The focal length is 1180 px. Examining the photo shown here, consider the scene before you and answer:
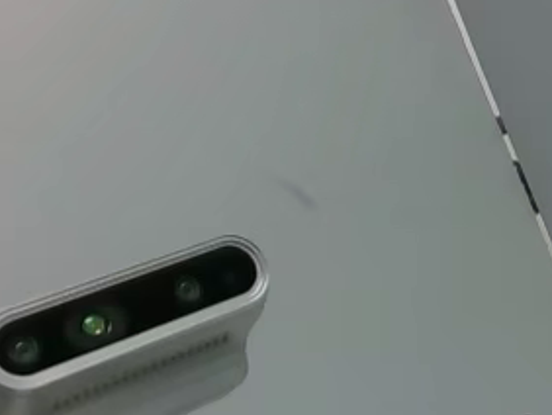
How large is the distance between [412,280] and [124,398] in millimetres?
594

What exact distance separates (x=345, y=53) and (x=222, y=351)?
0.62 meters

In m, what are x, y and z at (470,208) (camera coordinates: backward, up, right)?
(-0.942, 0.000, 0.156)

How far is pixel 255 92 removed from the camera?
36.55 inches

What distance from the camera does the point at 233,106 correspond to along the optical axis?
3.030 feet

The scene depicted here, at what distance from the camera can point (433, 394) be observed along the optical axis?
2.981 ft

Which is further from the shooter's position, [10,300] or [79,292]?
[10,300]

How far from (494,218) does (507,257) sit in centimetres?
3.4

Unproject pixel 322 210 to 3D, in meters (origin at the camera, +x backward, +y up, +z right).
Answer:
(-0.921, -0.002, 0.035)

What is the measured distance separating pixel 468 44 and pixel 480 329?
0.773 ft

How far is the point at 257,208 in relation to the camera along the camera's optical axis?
2.992 ft

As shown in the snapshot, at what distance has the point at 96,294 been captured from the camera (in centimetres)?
33.7

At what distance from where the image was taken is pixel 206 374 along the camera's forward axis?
0.36m

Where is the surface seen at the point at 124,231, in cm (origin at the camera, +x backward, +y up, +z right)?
(-89.1, -1.8, -11.1)

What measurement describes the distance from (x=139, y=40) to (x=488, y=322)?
0.35m

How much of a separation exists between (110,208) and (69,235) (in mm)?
35

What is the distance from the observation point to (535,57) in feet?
2.97

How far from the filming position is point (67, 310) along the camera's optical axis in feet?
1.10

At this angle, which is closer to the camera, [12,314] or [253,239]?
[12,314]

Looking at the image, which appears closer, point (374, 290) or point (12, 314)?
point (12, 314)

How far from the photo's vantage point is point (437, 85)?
3.137 feet
